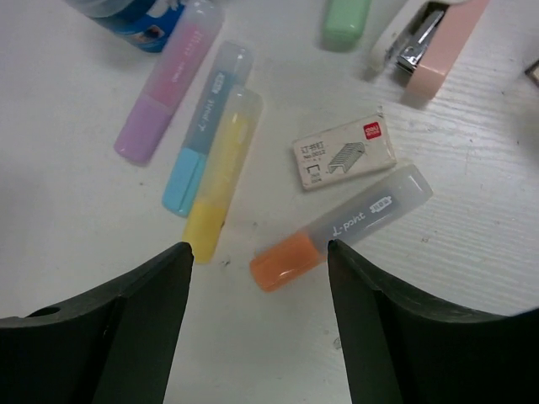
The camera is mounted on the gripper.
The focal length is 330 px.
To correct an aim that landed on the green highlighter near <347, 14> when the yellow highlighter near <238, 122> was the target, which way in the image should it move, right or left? Left
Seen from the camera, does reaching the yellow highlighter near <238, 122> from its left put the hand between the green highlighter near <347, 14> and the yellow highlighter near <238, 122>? No
